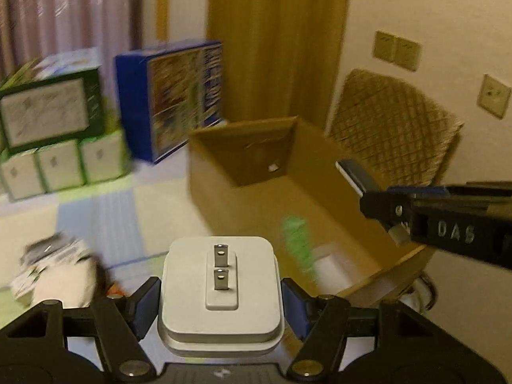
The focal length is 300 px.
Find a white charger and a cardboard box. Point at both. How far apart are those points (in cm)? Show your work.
White charger: at (221, 300), depth ≈ 12.8 cm
Cardboard box: at (169, 87), depth ≈ 55.2 cm
Difference across the image ≈ 30.7 cm
Depth difference = 55.2 − 12.8 = 42.4 cm
Distance = √(difference across the image² + depth difference²) = √(30.7² + 42.4²) = 52.3 cm
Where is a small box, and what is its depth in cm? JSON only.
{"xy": [59, 161], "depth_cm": 48.7}
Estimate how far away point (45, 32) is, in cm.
103.5
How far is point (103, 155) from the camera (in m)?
0.52
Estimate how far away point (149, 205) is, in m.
0.51
